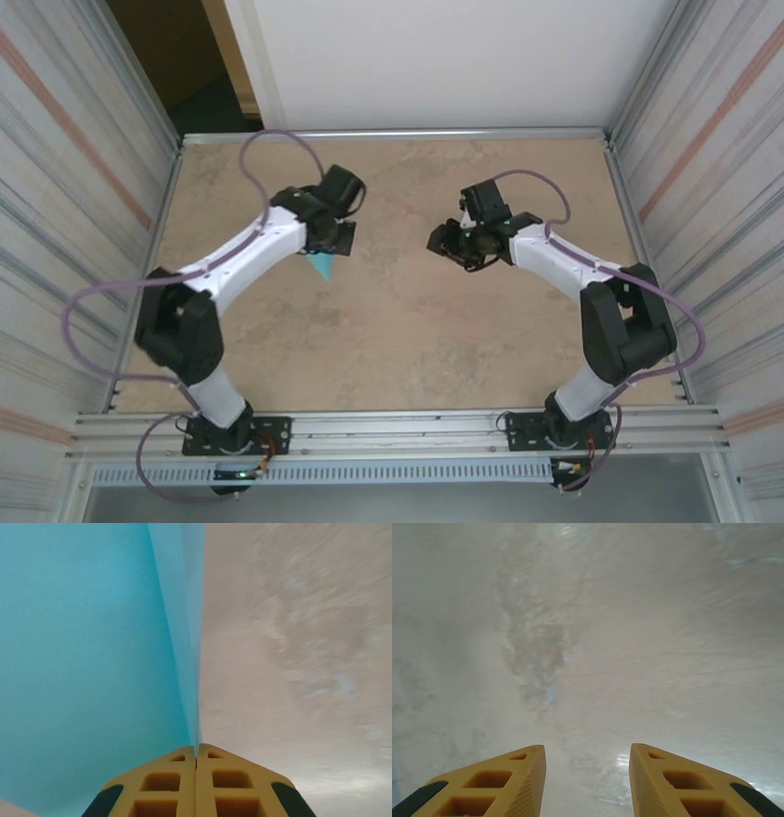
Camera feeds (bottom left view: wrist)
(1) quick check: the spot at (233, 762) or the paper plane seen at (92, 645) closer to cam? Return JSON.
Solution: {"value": "spot at (233, 762)"}
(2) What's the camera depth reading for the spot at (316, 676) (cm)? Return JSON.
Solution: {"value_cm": 20.6}
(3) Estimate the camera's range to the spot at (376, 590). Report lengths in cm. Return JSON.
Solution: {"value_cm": 19.6}
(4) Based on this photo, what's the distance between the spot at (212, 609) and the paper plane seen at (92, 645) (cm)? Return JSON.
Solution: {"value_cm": 10.7}
